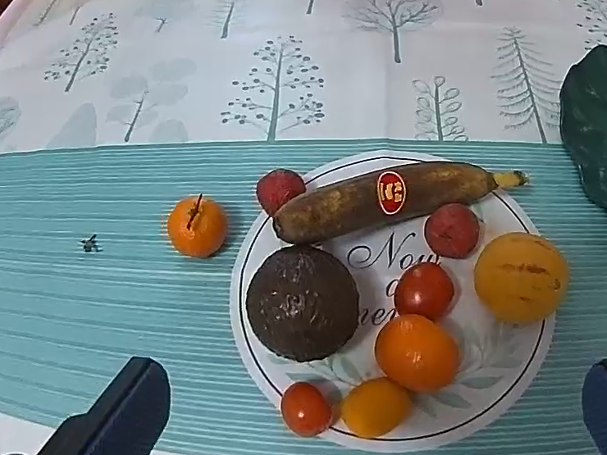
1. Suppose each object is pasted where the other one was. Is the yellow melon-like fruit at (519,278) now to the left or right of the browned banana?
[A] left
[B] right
[A] left
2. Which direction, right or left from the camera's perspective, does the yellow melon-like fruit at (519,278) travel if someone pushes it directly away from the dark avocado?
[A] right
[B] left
[A] right
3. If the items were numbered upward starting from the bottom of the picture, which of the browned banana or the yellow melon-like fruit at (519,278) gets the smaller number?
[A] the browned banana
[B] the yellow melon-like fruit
[B] the yellow melon-like fruit
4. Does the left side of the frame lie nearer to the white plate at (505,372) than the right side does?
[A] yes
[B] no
[B] no
